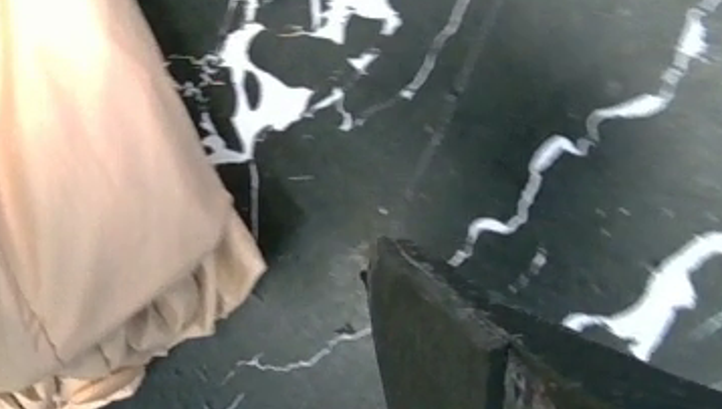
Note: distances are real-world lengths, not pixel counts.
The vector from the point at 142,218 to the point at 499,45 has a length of 4 inches.
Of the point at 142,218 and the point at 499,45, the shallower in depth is the point at 142,218.
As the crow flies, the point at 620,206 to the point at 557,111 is 1 inch.
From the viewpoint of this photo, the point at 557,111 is 8 inches away.
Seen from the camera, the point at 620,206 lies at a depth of 8 inches.
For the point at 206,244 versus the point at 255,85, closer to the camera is the point at 206,244.
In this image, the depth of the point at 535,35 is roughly 8 inches.
